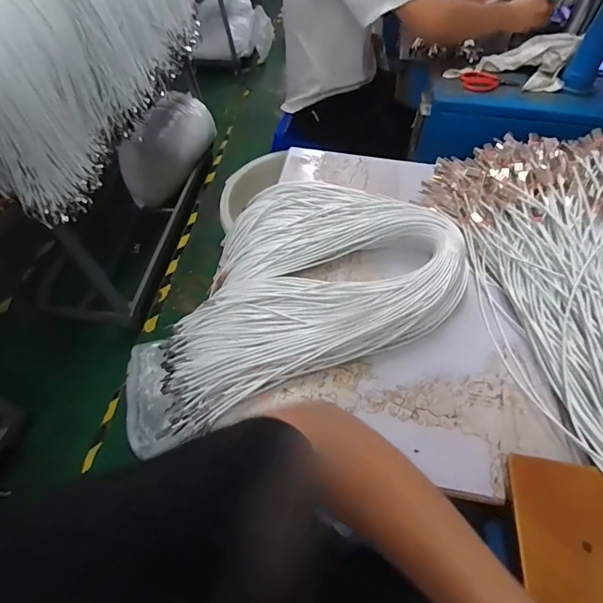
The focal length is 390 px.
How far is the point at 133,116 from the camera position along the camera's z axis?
110.6 centimetres

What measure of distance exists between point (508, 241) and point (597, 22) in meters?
0.57

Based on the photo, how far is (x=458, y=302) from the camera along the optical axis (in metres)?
0.53

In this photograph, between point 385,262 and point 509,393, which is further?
point 385,262

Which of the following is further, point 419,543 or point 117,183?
point 117,183

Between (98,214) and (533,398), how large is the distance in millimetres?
1692

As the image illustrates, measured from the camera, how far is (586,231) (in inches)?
20.94

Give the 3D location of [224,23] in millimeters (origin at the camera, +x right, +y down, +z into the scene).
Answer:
(-428, -1552, 2187)

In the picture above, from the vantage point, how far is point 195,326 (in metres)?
0.54

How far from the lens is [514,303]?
21.42 inches

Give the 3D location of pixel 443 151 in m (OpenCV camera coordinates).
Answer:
(0.328, -0.346, 0.902)

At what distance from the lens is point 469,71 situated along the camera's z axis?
88.6 centimetres

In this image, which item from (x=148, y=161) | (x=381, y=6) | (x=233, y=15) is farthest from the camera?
(x=233, y=15)

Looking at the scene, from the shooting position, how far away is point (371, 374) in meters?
0.50

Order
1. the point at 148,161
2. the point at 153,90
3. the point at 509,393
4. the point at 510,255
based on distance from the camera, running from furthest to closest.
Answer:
the point at 148,161 → the point at 153,90 → the point at 510,255 → the point at 509,393

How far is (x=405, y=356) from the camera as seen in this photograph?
0.51 meters

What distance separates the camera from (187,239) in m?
1.72

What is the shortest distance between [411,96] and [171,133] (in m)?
1.03

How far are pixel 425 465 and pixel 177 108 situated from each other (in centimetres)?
168.2

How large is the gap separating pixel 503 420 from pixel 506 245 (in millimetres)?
251

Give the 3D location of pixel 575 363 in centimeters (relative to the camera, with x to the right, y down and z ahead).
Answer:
(32.1, 7.3, 45.9)

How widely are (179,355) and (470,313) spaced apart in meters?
0.40

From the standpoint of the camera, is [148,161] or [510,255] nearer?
[510,255]
